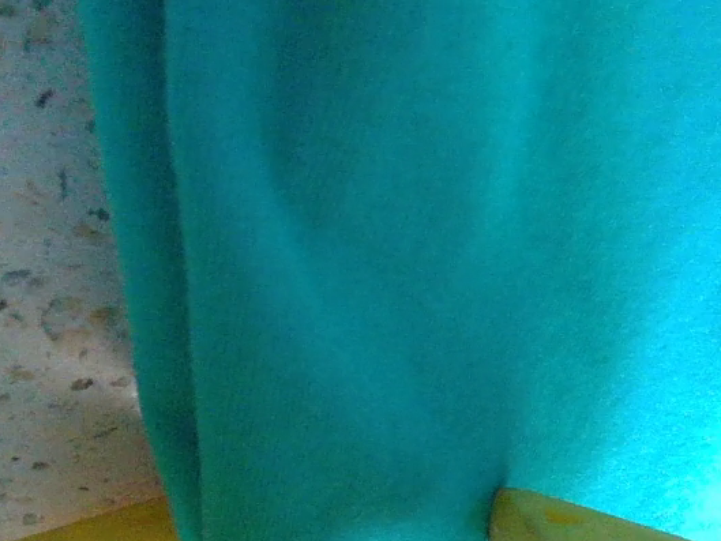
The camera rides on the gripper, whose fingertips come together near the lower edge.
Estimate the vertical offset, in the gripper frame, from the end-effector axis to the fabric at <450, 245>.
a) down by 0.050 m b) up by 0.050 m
b

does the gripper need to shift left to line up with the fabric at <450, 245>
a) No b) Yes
a

